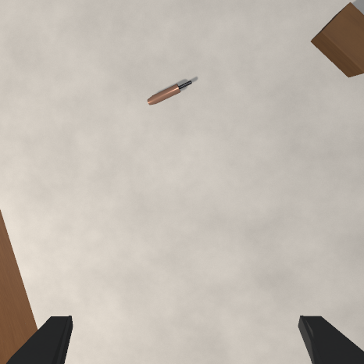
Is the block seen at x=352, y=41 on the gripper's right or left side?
right
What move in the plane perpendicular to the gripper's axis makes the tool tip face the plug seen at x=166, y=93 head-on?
0.1 centimeters left / 0.6 centimeters up
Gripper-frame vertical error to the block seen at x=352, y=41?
6.3 centimeters up
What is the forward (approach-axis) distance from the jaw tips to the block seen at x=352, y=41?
24.8 centimeters
